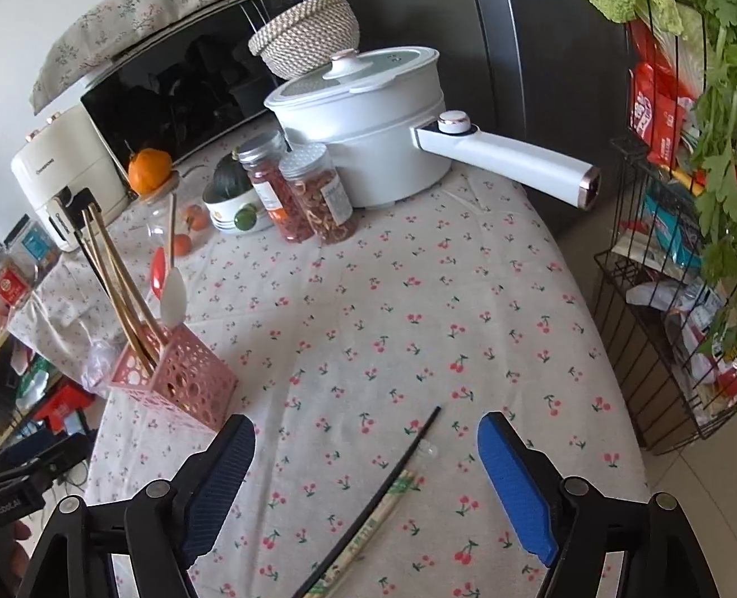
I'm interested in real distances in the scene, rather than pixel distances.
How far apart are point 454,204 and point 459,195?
21mm

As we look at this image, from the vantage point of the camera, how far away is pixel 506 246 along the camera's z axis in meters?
0.352

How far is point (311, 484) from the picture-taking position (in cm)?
24.4

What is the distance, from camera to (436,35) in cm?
50.1

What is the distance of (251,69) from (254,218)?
35.1cm

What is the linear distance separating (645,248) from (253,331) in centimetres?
46.5

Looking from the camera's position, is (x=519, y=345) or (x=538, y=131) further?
(x=538, y=131)

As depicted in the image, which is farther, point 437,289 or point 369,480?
point 437,289

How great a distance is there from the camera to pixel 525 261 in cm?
33.1

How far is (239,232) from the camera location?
0.490 meters

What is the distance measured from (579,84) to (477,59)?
0.686ft

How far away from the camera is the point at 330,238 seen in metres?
0.431

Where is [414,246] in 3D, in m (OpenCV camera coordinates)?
(0.052, -0.060, 0.390)

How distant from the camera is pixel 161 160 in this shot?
447 mm

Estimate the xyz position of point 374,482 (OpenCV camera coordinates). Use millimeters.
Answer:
(4, 137, 233)

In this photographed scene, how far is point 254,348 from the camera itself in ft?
1.172

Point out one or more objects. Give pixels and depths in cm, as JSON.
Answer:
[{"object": "long handle", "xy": [519, 162], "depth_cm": 28.1}, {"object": "black chopstick", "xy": [371, 504], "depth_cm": 22.1}]

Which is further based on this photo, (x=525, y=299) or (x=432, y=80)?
(x=432, y=80)
